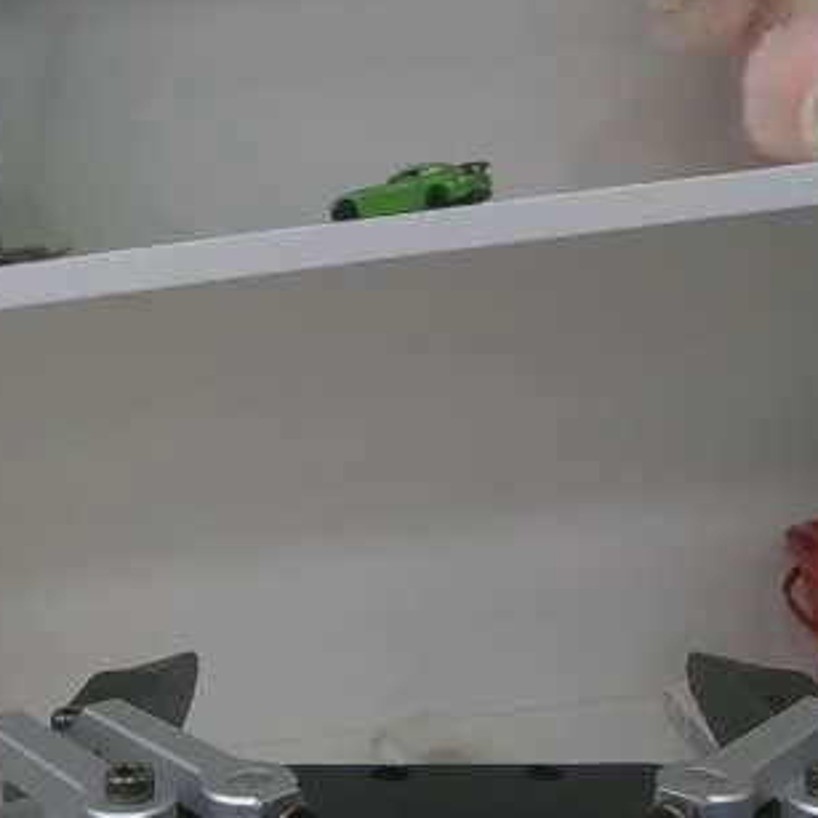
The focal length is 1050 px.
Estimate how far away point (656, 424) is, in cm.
71.1
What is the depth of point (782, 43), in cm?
50.7
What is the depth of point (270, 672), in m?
0.74
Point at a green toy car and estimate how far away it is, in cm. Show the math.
Position in the image: (419, 190)
Edge pixels: (337, 200), (488, 178)
Apparent span = sqrt((488 - 337)^2 + (200 - 178)^2) = 153 px
Real span ≈ 7.6 cm
Depth = focal length * real span / apparent span = 1050 * 7.6 / 153 = 52.2 cm
